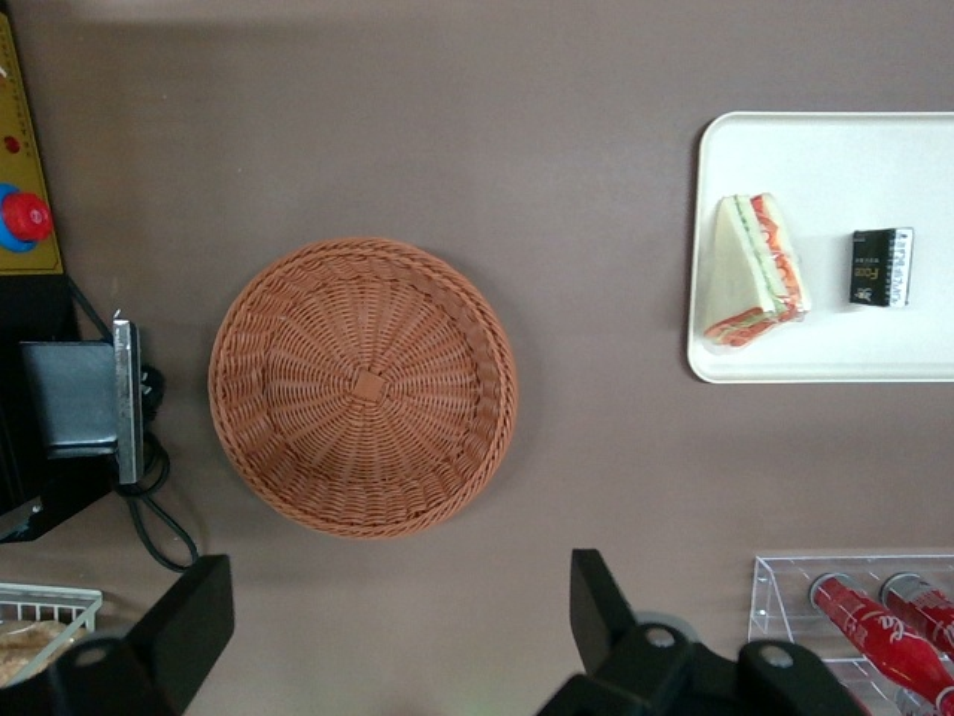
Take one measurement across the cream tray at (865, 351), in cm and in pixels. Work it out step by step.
Physical span ≈ 26.9 cm
Edges: (819, 114), (819, 382)
Span in the image = 382 − 114 = 268 px
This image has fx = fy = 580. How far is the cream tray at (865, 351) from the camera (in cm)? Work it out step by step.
Depth = focal length × physical span / span in the image = 580 × 26.9 / 268 = 58.2 cm
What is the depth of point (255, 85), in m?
0.552
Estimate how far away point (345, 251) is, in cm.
52.7
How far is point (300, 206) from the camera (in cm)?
57.2
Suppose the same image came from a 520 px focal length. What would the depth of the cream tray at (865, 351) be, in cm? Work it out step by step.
Depth = focal length × physical span / span in the image = 520 × 26.9 / 268 = 52.2 cm
